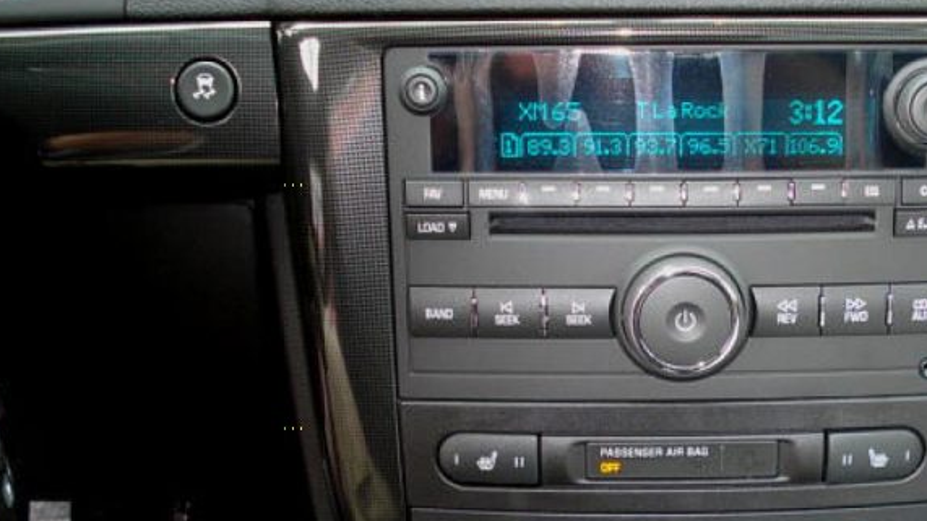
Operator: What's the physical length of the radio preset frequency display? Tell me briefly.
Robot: Around 14.0 centimetres long.
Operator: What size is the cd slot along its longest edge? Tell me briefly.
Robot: Somewhere around 12.5 centimetres.
